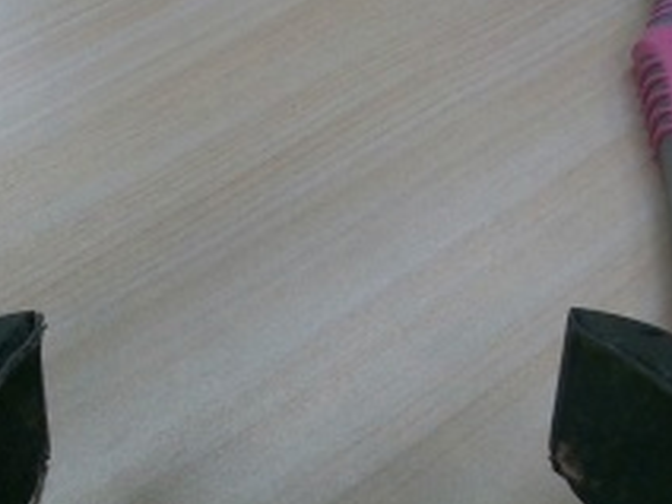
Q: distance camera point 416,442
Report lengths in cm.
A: Roughly 12.5 cm.
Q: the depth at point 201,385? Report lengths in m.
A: Roughly 0.129 m.
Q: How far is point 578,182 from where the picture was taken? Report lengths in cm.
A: Roughly 15.9 cm.
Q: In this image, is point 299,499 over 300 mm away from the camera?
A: No.
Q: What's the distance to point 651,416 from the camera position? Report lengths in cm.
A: Roughly 8.0 cm.
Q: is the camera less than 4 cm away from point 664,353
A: No.
